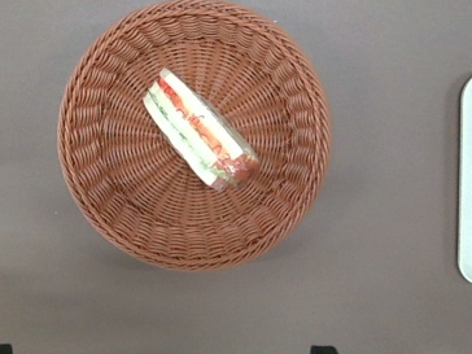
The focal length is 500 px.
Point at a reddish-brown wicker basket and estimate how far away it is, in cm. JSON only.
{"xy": [135, 188], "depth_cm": 59.6}
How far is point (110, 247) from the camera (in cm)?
62.6
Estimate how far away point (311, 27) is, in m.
0.569
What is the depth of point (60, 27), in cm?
57.0
